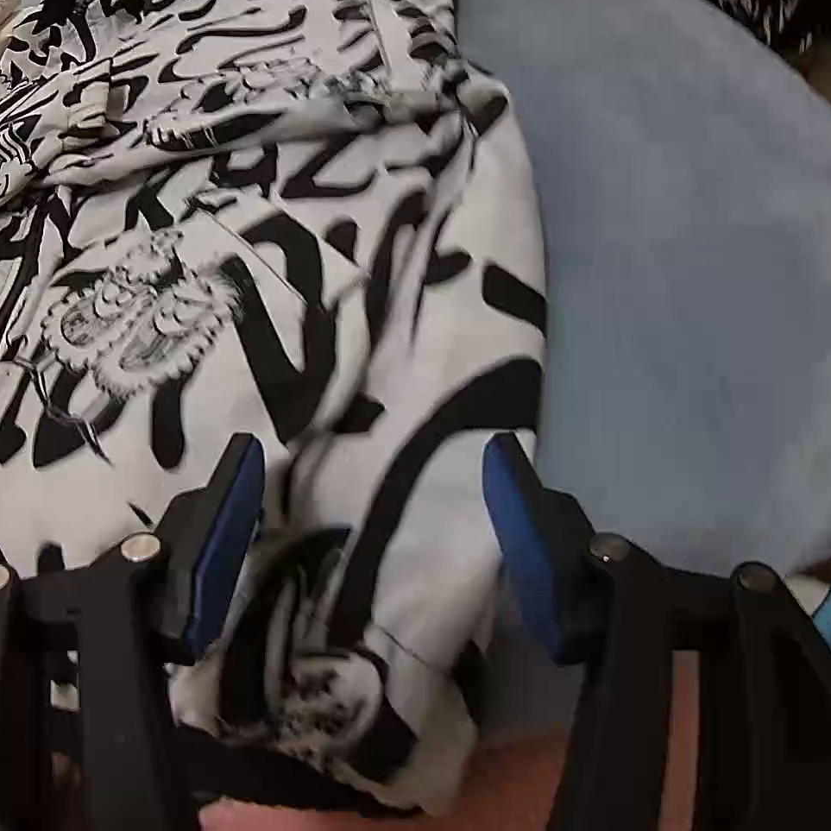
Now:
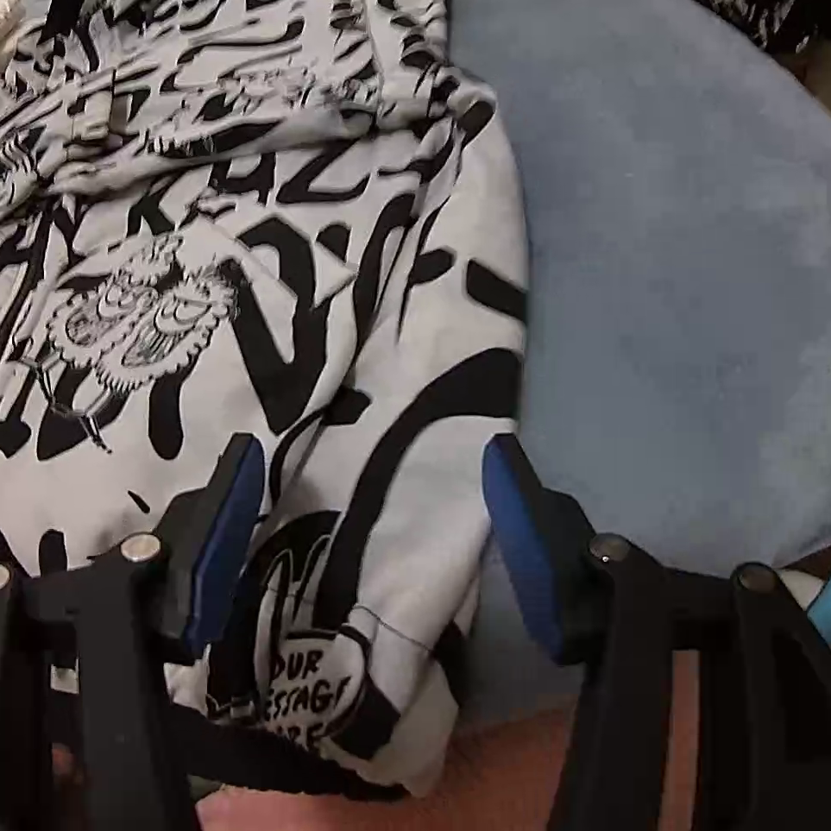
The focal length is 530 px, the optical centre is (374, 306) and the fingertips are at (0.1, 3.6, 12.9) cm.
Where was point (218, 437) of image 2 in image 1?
[220, 441]
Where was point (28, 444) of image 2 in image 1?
[23, 450]
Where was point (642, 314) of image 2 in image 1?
[656, 321]
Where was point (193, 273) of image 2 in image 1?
[194, 271]
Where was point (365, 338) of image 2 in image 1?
[377, 344]
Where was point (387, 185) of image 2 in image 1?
[394, 181]
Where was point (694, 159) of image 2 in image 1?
[704, 160]
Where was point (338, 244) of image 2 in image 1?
[346, 243]
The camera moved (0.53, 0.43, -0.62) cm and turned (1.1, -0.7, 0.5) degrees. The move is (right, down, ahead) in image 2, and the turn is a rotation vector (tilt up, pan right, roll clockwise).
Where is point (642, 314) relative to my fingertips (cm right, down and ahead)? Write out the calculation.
Match in image 1: (656, 321)
Lens distortion: too large to triangulate
Estimated depth ≈ 15.7 cm
Right of the camera ≈ 8.7 cm
Down from the camera ≈ 0.3 cm
Offset = (right, down, depth) − fingertips = (8.7, 0.3, 15.7) − (0.1, 3.6, 12.9) = (8.6, -3.3, 2.8) cm
Between the fingers? no
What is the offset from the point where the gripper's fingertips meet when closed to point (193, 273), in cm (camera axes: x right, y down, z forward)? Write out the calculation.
Match in image 1: (194, 271)
Lens distortion: small
Without the rotation = (194, 271) rotated by (-1.1, 0.7, -0.5) degrees = (201, 283)
Disparity in y = 283 − 273 = 10 px
Pixels from centre = 283 − 306 = -23 px
Depth = (focal length × move down − pixels from centre × move ahead) ÷ disparity = (530 × 0.43 − (-23) × (-0.62)) ÷ 10 = (227.9 − 14.26) ÷ 10 = 213.64 ÷ 10 = 21.4 cm
Right of the camera ≈ -7.6 cm
Down from the camera ≈ -1.4 cm
Offset = (right, down, depth) − fingertips = (-7.6, -1.4, 21.4) − (0.1, 3.6, 12.9) = (-7.7, -5.0, 8.5) cm
Between the fingers? no
